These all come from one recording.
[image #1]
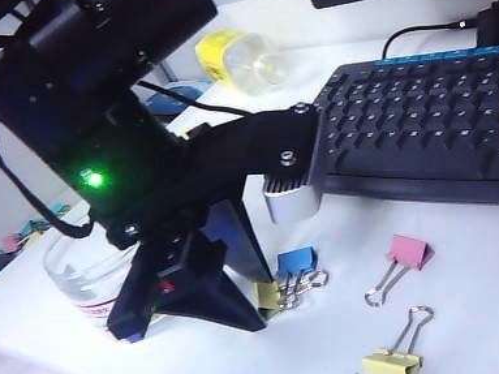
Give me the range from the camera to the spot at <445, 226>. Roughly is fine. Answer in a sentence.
From the look of it, the spot at <445, 226> is 35 centimeters from the camera.
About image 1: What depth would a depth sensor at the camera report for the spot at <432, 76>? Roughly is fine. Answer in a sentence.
From the look of it, the spot at <432, 76> is 45 centimeters from the camera.
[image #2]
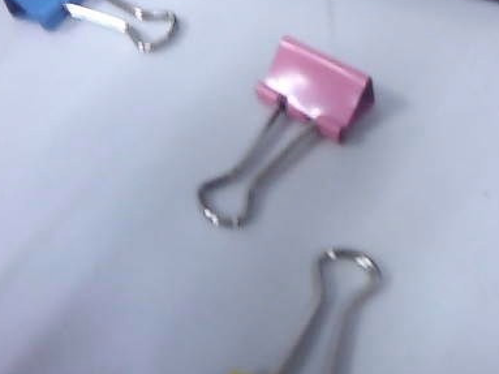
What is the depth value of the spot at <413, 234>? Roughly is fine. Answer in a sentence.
The estimated depth of the spot at <413, 234> from the camera is 12 centimeters.
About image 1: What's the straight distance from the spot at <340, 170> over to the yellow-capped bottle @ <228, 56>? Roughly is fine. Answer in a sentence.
As the crow flies, the spot at <340, 170> to the yellow-capped bottle @ <228, 56> is 29 centimeters.
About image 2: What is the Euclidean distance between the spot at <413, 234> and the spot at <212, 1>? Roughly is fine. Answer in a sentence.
The straight-line distance between the spot at <413, 234> and the spot at <212, 1> is 9 centimeters.
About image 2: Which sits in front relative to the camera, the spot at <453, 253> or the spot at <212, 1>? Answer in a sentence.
Comparing the spot at <453, 253> and the spot at <212, 1>, the smaller distance from the camera belongs to the spot at <453, 253>.
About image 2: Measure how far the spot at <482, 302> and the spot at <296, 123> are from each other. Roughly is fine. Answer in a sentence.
A straight line from the spot at <482, 302> to the spot at <296, 123> would be 6 centimeters long.
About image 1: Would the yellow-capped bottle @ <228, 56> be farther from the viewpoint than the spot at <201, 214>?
Yes
